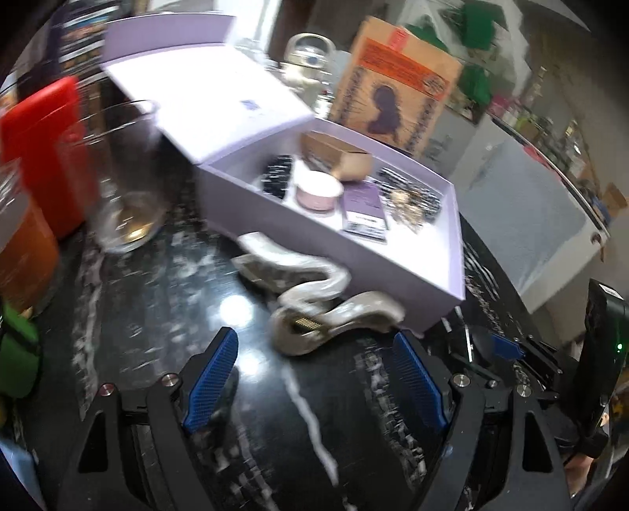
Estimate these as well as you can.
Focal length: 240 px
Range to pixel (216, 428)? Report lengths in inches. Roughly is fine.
4
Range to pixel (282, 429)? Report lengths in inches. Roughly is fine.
5
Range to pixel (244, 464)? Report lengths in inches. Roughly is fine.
4
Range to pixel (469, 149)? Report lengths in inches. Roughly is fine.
52
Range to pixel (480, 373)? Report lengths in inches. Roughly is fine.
5
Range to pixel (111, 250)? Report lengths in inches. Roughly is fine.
6
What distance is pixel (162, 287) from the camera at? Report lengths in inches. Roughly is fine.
6
